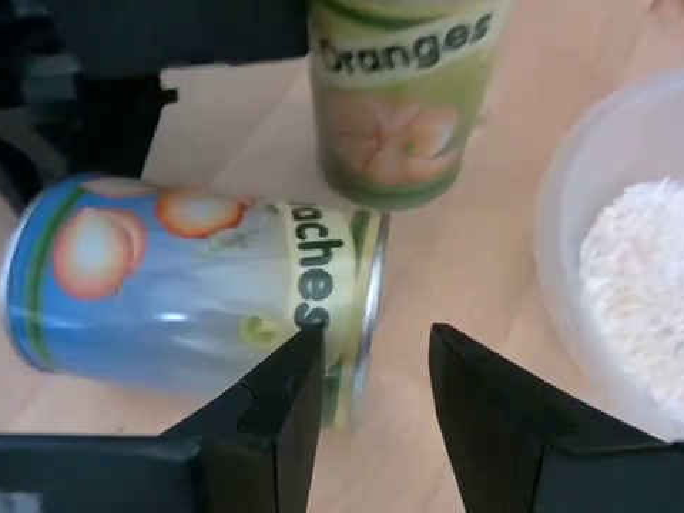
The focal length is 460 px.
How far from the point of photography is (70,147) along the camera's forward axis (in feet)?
0.455

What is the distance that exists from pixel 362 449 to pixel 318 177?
0.115 meters

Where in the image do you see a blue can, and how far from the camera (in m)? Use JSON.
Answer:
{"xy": [193, 308], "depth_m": 0.112}

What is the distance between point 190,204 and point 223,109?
4.68 inches

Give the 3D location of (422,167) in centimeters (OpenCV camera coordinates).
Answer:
(3.1, -3.4, 17.7)

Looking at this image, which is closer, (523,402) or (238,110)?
(523,402)

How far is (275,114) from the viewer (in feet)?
0.734

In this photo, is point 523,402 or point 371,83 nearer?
point 523,402

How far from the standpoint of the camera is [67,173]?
0.470 ft

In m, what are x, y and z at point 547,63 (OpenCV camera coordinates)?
(0.105, -0.099, 0.237)

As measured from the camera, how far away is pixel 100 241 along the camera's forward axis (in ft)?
0.392

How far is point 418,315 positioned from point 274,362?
0.345 ft

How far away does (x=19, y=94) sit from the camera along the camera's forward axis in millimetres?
135

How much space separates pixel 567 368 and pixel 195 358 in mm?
132

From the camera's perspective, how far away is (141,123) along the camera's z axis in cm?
16.3

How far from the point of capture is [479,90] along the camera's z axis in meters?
0.156

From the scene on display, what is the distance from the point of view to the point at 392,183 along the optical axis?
18.3 centimetres

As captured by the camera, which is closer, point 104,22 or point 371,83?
point 104,22
